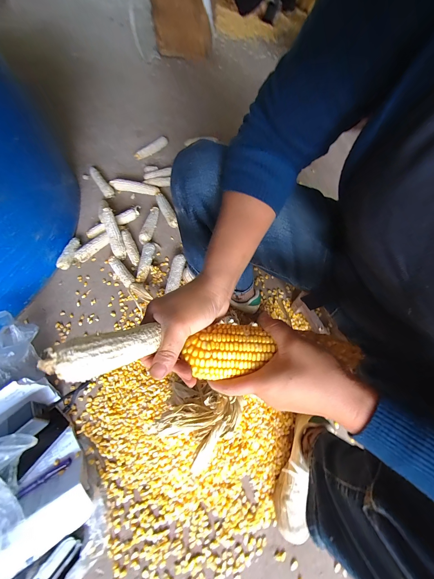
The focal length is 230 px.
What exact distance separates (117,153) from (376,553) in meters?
1.412

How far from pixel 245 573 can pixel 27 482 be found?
504 millimetres

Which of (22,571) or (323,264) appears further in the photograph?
(22,571)

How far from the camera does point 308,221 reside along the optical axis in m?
0.382

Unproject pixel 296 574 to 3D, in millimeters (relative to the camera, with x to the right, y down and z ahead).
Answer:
(164, 591, 474)

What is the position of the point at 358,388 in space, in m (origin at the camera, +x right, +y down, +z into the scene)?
(0.119, 0.084, 0.193)

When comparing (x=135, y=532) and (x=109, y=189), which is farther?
(x=109, y=189)

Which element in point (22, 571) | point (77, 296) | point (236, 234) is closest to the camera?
point (236, 234)

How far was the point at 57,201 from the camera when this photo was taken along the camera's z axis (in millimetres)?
750

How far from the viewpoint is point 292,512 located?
1.545 feet

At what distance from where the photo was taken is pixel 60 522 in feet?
1.502

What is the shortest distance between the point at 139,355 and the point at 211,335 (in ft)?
0.242

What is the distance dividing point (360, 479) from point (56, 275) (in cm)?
86.1

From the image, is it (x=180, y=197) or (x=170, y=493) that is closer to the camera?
(x=180, y=197)

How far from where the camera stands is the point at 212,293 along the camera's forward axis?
237mm

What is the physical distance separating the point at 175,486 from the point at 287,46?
2.496 m

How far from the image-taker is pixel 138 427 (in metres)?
0.554

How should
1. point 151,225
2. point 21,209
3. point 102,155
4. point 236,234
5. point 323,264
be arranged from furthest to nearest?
1. point 102,155
2. point 151,225
3. point 21,209
4. point 323,264
5. point 236,234

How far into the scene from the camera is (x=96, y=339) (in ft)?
0.646

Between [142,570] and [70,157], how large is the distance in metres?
1.240

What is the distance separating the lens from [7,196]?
1.796 ft

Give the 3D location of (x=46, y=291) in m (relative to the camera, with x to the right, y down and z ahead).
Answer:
(-0.521, 0.007, 0.699)

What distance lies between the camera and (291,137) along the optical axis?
247mm
